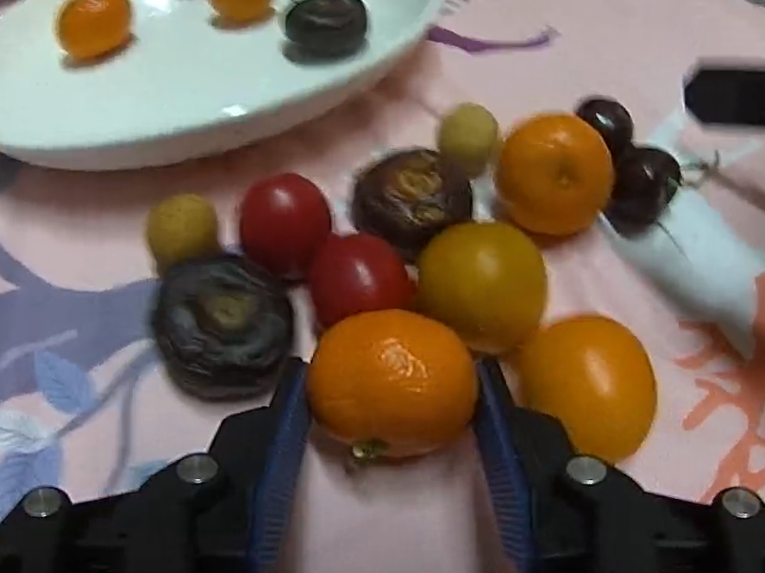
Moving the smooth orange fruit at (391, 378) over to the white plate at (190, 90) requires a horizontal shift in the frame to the left.
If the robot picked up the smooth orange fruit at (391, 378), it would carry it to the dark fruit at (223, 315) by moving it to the left in the frame.
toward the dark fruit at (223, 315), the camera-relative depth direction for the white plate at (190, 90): closer
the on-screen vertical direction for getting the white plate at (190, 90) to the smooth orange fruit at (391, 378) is down
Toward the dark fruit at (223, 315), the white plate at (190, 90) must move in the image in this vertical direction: down.
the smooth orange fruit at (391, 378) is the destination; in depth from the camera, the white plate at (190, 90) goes closer
